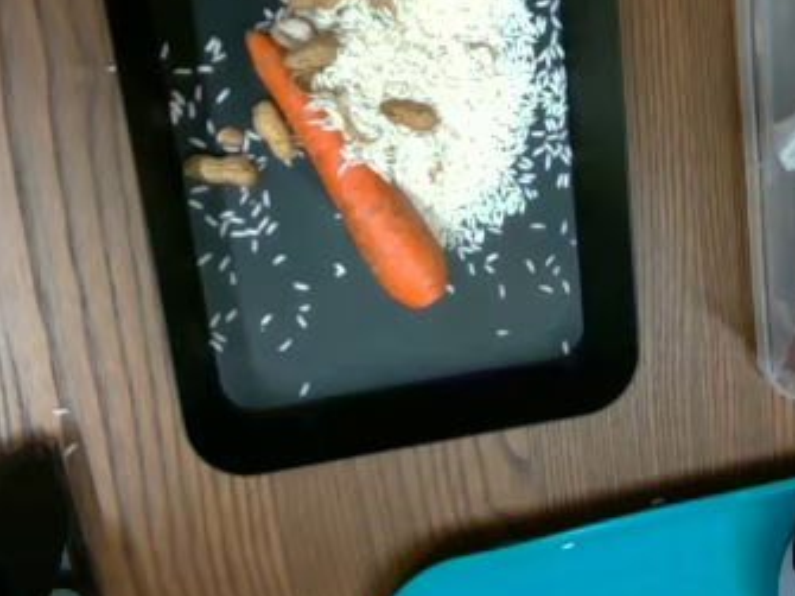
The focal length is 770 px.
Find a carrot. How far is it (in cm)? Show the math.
Location: (397, 245)
Opposite edges: (265, 33), (434, 303)
Apparent size = sqrt((434 - 265)^2 + (303 - 33)^2) = 319 px
True size ≈ 12.6 cm
Distance = focal length * true size / apparent size = 770 * 12.6 / 319 = 30.4 cm
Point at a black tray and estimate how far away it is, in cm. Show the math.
Location: (392, 376)
Opposite edges: (131, 134), (621, 100)
Apparent size = sqrt((621 - 131)^2 + (134 - 100)^2) = 491 px
True size ≈ 20.5 cm
Distance = focal length * true size / apparent size = 770 * 20.5 / 491 = 32.1 cm
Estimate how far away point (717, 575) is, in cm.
39.4
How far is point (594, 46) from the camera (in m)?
0.332
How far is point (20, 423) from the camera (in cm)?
32.2
